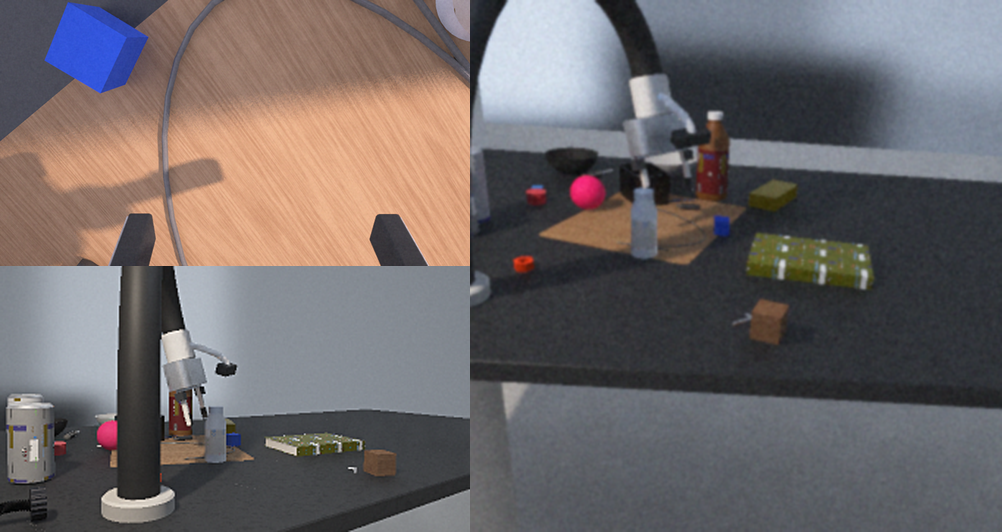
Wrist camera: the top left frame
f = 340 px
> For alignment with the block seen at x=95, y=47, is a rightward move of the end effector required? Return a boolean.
false
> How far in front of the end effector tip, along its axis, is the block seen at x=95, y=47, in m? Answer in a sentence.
The remaining forward travel before the fingers are even with the block seen at x=95, y=47 is 0.057 meters.
